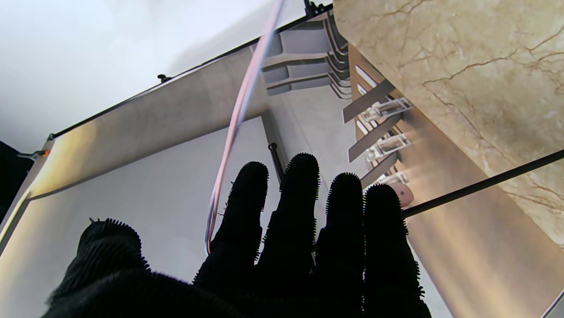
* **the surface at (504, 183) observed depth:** 33.3 centimeters
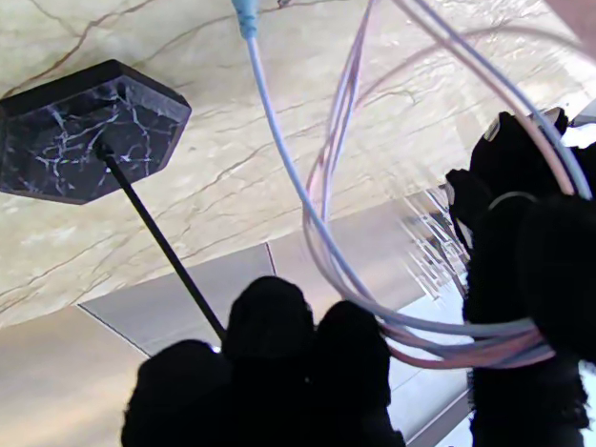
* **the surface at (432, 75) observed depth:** 45.9 centimeters
